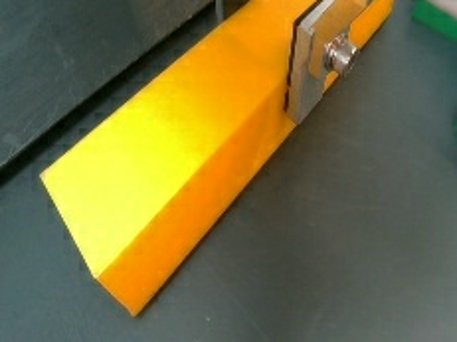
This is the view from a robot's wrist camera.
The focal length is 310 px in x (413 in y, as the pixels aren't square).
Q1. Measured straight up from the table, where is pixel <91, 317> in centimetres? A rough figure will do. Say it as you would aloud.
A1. zero centimetres

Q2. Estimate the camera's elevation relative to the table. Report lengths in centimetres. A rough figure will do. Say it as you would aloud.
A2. thirteen centimetres

